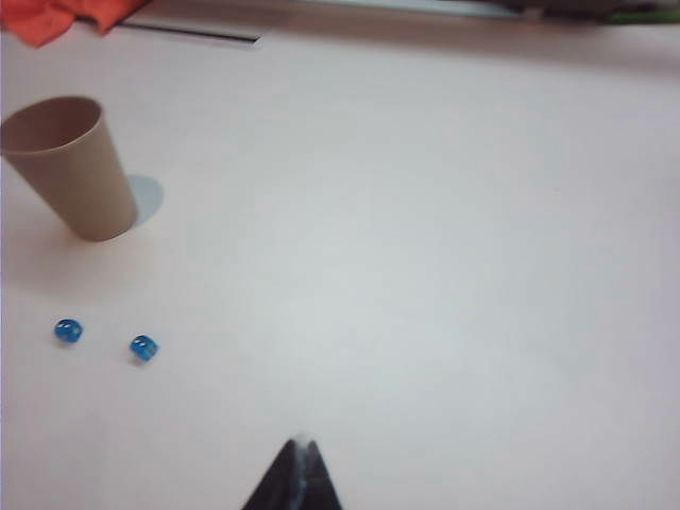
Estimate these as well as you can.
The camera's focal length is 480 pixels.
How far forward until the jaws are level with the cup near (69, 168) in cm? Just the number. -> 24.3
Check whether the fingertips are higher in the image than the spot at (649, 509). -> yes
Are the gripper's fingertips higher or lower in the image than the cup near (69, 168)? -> lower
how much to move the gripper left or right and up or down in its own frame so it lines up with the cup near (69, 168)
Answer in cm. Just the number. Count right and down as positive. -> [-18.2, 4.0]
